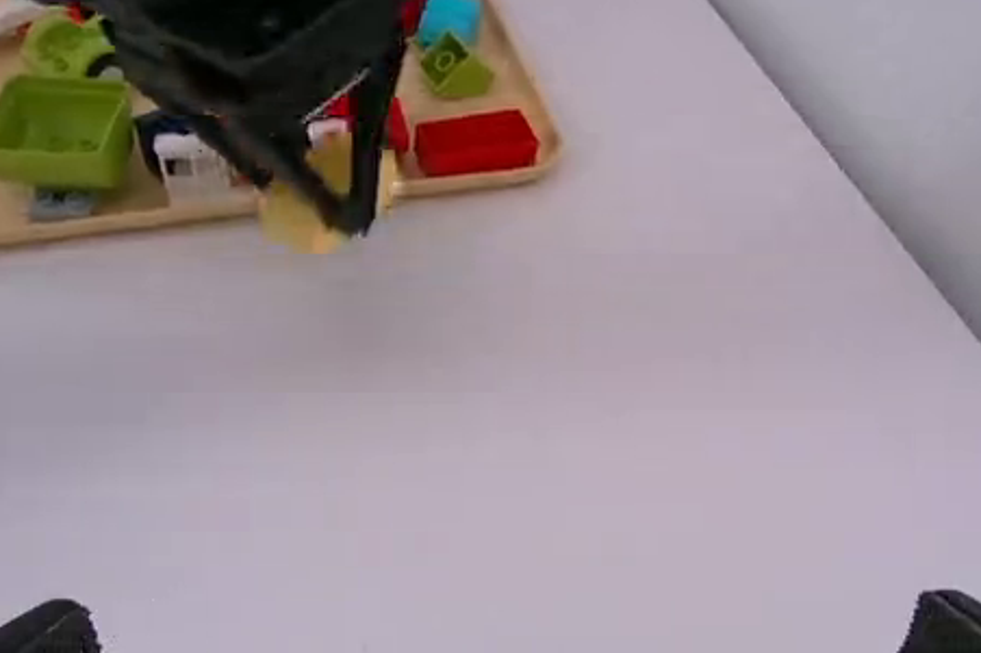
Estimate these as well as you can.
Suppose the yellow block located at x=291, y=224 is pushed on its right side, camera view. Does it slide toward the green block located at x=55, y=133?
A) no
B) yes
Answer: B)
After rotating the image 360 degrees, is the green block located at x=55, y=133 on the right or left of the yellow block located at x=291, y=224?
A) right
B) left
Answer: B)
